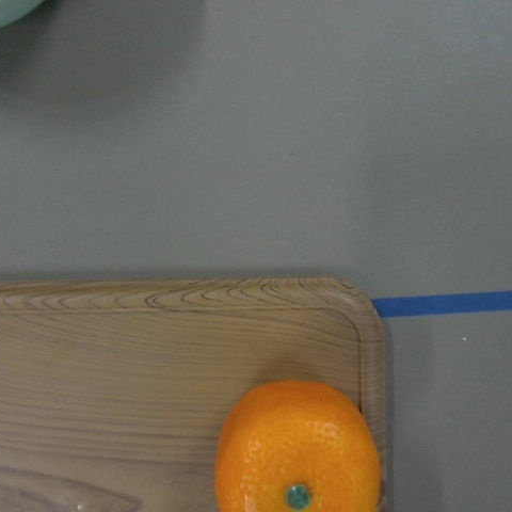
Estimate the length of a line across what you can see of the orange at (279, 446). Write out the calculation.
Real span ≈ 6.5 cm
Edges: (218, 446), (374, 446)
Apparent span = 374 - 218 = 156 px
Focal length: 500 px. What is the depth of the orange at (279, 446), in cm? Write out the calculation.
Depth = focal length · real span / apparent span = 500 · 6.5 / 156 = 20.8 cm
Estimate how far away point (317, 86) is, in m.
0.26
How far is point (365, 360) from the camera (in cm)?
24.5
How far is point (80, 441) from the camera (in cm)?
24.5
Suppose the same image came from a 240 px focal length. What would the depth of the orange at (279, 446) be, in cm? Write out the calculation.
Depth = focal length · real span / apparent span = 240 · 6.5 / 156 = 10.0 cm
